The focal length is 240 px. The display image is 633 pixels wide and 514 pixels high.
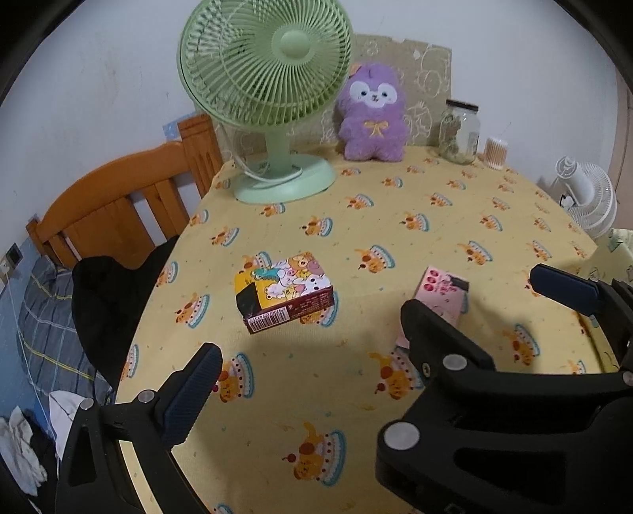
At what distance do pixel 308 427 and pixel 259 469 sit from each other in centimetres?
4.4

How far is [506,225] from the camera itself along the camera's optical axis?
26.4 cm

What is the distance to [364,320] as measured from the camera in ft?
0.622

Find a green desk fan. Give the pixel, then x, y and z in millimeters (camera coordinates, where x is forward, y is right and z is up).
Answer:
[269, 94], at (200, -53, 192)

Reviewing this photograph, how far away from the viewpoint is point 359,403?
143 mm

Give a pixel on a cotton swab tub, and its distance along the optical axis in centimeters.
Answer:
[496,152], 39.7 centimeters

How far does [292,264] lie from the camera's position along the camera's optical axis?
203 millimetres

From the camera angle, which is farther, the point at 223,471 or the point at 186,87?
the point at 186,87

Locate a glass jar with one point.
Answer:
(459,132)

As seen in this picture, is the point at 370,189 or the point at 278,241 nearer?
the point at 278,241

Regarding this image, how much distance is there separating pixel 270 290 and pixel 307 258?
0.044 metres

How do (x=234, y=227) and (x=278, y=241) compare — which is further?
(x=234, y=227)

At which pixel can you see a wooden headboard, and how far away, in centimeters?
(118, 201), 48.8 centimeters

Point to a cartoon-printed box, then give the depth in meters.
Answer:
(284, 291), 0.184 meters

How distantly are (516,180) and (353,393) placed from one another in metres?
0.565

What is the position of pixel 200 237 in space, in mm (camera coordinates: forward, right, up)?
(296, -158, 53)

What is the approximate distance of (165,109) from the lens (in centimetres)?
37.8

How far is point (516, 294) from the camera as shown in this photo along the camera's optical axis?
0.185m

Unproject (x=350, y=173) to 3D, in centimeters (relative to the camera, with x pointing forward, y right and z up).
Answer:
(39.3, 5.4, 17.8)

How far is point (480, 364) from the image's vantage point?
52 mm

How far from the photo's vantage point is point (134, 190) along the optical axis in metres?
0.478

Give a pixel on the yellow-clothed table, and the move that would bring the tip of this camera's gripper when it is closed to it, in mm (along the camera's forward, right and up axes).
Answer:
[356,237], offset (134, 41, 79)

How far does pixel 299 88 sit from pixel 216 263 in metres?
0.220
